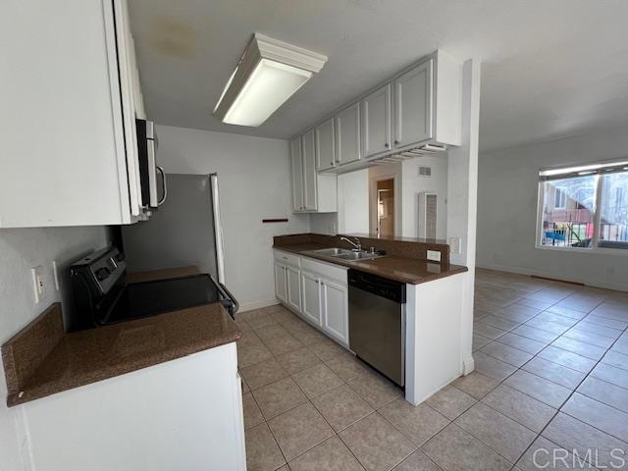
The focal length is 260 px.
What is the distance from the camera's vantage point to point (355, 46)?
5.65ft

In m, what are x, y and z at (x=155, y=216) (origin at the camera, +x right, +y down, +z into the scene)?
(-1.46, -0.18, 2.37)

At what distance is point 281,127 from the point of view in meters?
3.24

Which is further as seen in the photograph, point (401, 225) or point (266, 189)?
point (401, 225)

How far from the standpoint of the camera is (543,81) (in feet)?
7.72

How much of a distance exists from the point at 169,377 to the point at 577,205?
6.24 m

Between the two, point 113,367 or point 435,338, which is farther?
point 435,338

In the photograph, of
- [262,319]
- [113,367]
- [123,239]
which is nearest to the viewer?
[113,367]

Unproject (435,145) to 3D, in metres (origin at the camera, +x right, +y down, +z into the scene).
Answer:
(0.92, -0.68, 1.96)

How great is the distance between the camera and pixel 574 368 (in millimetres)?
2189

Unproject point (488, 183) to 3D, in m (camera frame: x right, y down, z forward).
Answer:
(3.67, -1.11, 5.42)

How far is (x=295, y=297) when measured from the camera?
10.9ft

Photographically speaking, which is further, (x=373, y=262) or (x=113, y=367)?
(x=373, y=262)

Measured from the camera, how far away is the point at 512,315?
3.25 metres

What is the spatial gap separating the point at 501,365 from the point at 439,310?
3.29 feet

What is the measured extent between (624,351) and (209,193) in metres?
4.22

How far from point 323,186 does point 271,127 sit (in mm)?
993

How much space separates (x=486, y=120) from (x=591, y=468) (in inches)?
139

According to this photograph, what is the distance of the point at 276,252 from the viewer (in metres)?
3.77

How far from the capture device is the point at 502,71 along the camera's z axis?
2137 mm

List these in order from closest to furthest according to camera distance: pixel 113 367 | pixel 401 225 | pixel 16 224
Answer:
pixel 16 224 → pixel 113 367 → pixel 401 225

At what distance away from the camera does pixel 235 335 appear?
42.8 inches

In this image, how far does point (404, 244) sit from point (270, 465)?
6.56 feet
